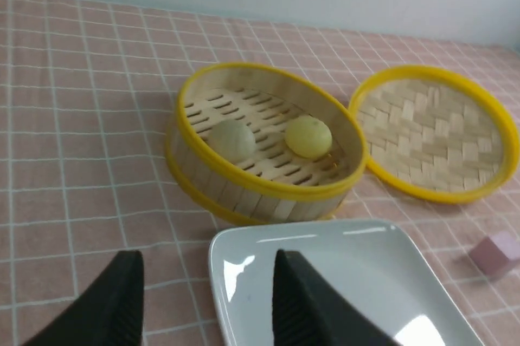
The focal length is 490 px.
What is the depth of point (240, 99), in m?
0.605
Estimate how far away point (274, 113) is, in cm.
60.2
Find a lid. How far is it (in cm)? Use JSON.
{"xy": [438, 127], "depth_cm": 66.7}
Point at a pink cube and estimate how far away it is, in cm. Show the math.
Pixel: (498, 253)
Edge pixels: (479, 267), (516, 240)
Span in pixels = sqrt((516 - 479)**2 + (267 - 240)**2) = 46 px
True span ~ 4.8 cm
Distance from the camera = focal length * true span / span in pixels = 490 * 4.8 / 46 = 51.1 cm
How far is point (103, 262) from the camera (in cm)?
42.9
